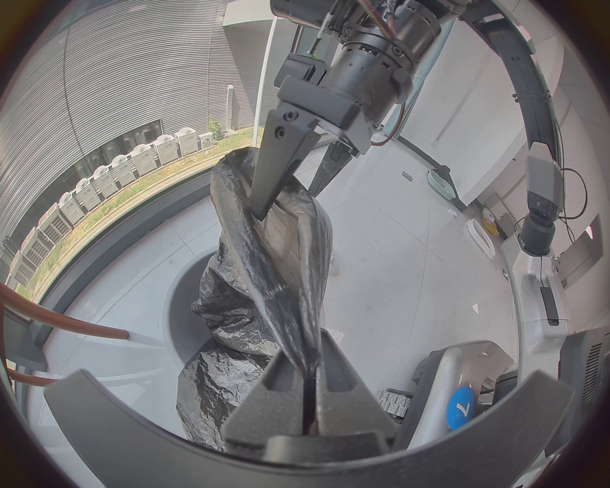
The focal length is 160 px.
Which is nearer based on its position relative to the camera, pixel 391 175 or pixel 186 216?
pixel 186 216

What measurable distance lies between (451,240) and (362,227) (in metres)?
0.829

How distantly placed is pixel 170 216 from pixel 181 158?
0.233 m

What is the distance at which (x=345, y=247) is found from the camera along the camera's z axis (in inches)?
24.98

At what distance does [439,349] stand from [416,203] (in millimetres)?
965

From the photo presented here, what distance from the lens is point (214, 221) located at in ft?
1.775

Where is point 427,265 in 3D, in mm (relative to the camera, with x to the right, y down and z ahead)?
(625, 106, 719)

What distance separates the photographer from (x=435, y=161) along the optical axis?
2.065 m

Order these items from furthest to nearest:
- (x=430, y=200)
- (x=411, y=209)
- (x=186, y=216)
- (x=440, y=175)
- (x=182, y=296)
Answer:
(x=440, y=175), (x=430, y=200), (x=411, y=209), (x=186, y=216), (x=182, y=296)

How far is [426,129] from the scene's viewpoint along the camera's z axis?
1879 mm

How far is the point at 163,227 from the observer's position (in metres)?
0.466

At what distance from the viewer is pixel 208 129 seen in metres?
0.520

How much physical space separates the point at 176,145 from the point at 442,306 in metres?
1.302

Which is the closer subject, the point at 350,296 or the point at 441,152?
the point at 350,296

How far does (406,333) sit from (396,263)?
0.969ft

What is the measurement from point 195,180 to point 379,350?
0.886 metres

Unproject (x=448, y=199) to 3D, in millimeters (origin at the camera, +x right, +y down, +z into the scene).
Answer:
(1523, -481, 1376)

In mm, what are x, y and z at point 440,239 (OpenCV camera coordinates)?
(894, -35, 900)

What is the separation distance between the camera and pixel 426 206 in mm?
1105

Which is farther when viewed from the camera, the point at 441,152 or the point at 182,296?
the point at 441,152

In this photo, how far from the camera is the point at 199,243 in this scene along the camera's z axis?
0.481 metres

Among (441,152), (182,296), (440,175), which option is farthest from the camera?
(441,152)

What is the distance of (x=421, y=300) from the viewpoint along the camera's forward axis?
1.935 ft
